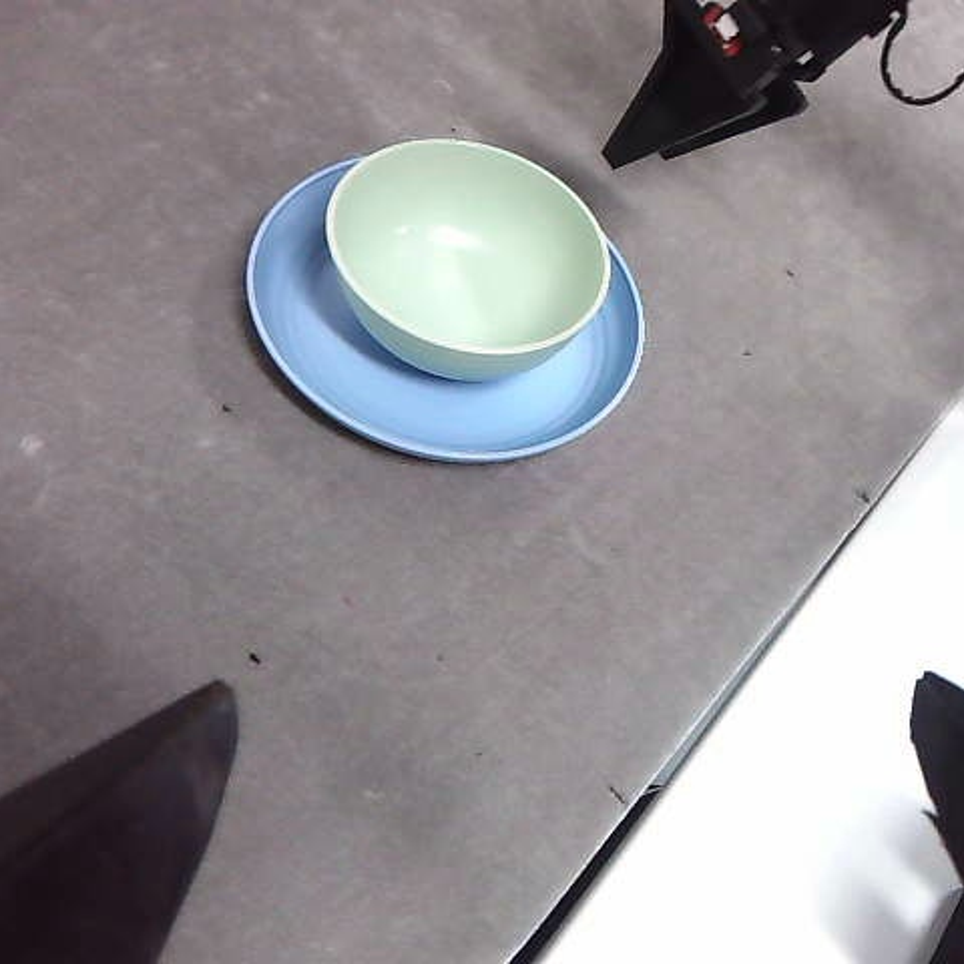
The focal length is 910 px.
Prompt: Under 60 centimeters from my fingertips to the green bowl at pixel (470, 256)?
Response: Yes

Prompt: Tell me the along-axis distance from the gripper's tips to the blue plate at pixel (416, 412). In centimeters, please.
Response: 32.1

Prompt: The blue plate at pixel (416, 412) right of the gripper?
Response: No

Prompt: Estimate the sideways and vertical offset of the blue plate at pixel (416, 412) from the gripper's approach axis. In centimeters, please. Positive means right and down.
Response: -7.9, 5.2

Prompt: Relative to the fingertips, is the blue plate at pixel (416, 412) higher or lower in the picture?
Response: Higher

